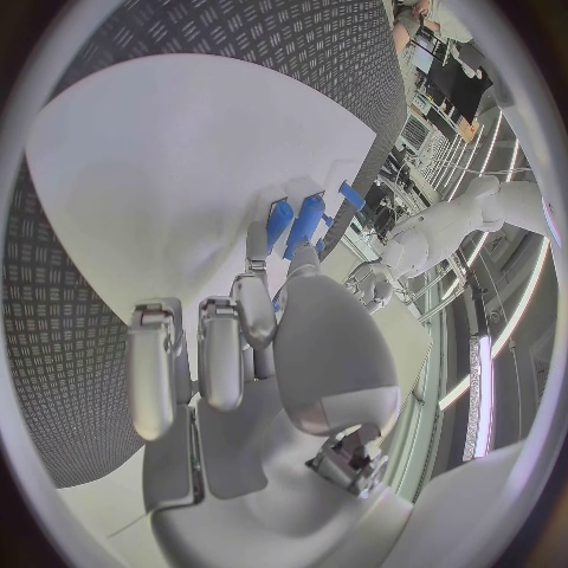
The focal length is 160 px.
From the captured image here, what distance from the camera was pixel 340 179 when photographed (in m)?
0.212

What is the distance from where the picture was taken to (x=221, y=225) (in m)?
0.102

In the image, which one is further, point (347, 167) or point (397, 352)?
point (397, 352)

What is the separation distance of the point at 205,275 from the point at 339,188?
22.4cm

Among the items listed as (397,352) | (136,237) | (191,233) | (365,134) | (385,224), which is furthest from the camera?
(385,224)

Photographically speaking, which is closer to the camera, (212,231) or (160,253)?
(160,253)

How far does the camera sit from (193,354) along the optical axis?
0.187 m

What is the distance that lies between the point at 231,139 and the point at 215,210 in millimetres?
36

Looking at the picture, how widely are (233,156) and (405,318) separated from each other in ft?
4.938

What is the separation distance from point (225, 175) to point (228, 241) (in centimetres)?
4.7

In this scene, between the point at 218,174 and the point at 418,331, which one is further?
the point at 418,331

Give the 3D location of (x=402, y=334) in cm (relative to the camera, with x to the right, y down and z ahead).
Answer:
(102.3, 33.5, 104.1)

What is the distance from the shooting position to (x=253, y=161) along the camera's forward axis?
0.290ft

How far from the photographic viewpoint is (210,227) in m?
0.095

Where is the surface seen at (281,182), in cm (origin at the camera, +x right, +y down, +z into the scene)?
(0.3, -6.7, 12.2)

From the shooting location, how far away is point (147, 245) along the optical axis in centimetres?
6.6

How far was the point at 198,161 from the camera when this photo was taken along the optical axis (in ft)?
0.206

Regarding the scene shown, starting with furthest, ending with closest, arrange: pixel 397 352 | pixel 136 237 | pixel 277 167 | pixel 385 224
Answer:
pixel 385 224 > pixel 397 352 > pixel 277 167 > pixel 136 237

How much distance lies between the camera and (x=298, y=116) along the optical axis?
87mm

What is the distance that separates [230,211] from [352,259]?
124.1 cm

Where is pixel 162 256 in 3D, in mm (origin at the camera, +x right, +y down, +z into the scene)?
(-67, -13, 78)

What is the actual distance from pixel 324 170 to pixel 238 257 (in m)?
0.126

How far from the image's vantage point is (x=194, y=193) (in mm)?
72
